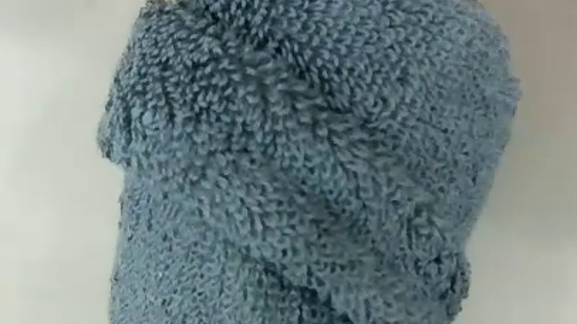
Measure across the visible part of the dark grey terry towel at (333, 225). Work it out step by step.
Actual size ≈ 5.8 cm
Opposite edges: (124, 170), (464, 260)
Apparent size = √((464 - 124)² + (260 - 170)²) = 352 px
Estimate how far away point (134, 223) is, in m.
0.084
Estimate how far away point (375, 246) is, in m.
0.076
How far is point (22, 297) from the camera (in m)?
0.201
